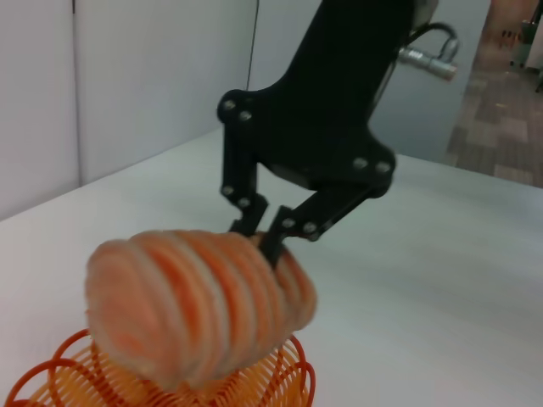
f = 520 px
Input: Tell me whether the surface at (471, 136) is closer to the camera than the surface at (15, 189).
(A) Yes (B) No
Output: (B)
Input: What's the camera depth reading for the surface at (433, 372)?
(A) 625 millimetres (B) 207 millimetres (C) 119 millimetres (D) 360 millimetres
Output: (D)
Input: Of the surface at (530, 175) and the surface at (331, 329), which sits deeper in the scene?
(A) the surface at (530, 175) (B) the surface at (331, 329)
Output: (A)
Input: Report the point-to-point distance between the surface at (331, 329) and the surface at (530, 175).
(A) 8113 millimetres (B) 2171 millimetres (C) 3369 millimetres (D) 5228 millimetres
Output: (B)
